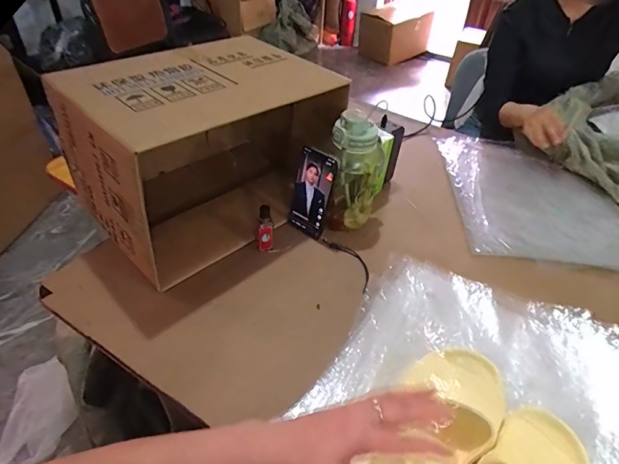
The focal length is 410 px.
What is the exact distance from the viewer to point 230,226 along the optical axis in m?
0.721

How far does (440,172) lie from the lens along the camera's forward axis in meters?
0.926

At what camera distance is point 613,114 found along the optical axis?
1.026 metres

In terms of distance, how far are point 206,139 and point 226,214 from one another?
0.200 m

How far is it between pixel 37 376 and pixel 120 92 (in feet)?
3.057

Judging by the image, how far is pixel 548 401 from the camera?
506 mm

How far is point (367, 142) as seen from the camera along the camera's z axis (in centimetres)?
66.0

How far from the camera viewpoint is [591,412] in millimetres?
493

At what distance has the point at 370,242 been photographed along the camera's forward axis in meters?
0.755

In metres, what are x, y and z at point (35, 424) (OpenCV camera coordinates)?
(-0.748, 0.525, 1.109)

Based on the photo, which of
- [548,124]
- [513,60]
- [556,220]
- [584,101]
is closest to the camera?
[556,220]

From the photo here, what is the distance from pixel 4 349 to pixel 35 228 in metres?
0.631

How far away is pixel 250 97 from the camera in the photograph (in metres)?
0.701

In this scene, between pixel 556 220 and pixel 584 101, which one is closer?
pixel 556 220

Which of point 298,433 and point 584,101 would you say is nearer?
point 298,433

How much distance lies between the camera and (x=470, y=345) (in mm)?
557

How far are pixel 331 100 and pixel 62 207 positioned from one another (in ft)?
4.880

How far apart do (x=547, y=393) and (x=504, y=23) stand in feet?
3.234

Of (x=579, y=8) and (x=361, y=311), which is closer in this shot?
(x=361, y=311)

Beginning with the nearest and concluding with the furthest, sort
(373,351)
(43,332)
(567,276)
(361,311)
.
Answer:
(373,351)
(361,311)
(567,276)
(43,332)

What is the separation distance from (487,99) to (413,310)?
905 millimetres

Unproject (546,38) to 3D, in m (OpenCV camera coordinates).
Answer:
(0.635, -0.518, 1.089)

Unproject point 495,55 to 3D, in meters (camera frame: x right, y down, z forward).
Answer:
(0.524, -0.497, 1.144)
